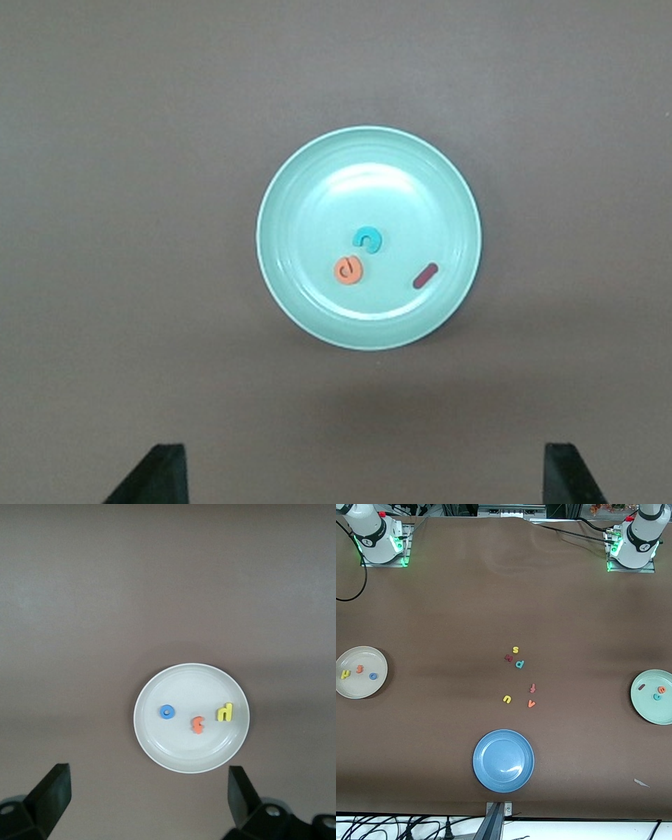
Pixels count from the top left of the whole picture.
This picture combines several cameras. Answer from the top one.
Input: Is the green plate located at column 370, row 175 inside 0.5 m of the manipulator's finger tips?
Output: yes
